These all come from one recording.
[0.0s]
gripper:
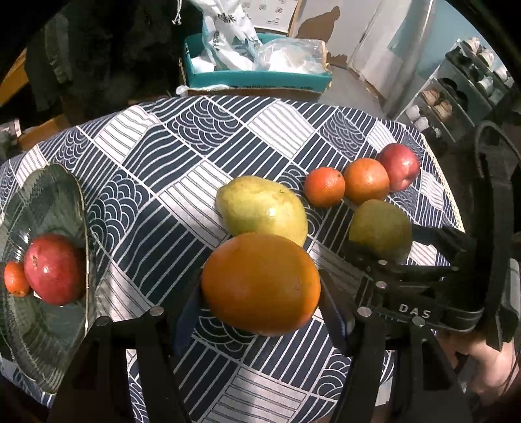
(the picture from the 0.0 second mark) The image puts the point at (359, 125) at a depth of 28.5 cm.
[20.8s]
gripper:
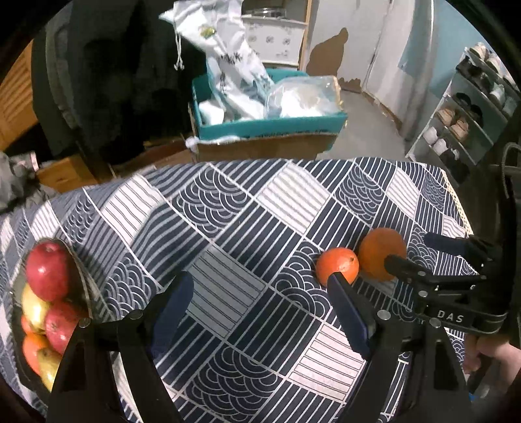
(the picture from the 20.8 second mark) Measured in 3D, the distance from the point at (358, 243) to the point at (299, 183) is 10.9 cm.
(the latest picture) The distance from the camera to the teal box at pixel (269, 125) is 36.4 cm.
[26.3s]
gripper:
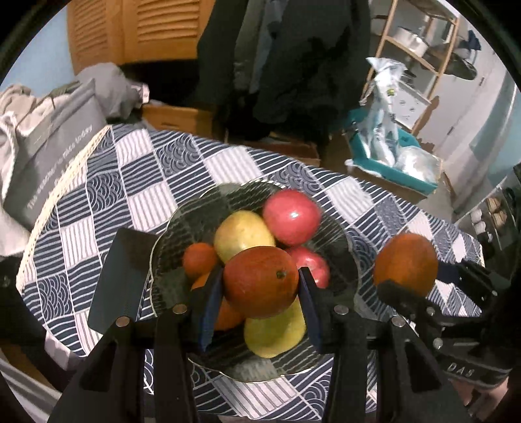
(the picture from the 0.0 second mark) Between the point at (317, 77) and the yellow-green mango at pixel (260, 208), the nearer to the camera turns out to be the yellow-green mango at pixel (260, 208).
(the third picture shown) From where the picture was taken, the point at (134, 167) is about 29.1 cm away.
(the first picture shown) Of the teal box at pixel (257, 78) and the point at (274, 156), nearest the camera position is the point at (274, 156).
